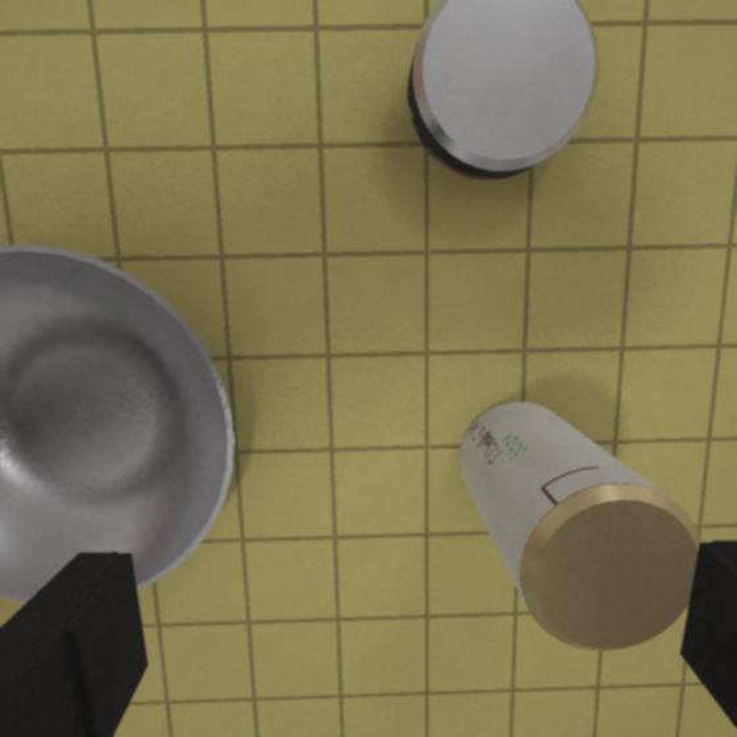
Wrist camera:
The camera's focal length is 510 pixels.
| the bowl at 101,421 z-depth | 288 millimeters |
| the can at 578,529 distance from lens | 177 millimeters |
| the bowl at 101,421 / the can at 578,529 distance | 249 millimeters |
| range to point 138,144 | 265 millimeters |
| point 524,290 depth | 283 millimeters |
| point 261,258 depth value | 277 millimeters |
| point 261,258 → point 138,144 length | 84 millimeters |
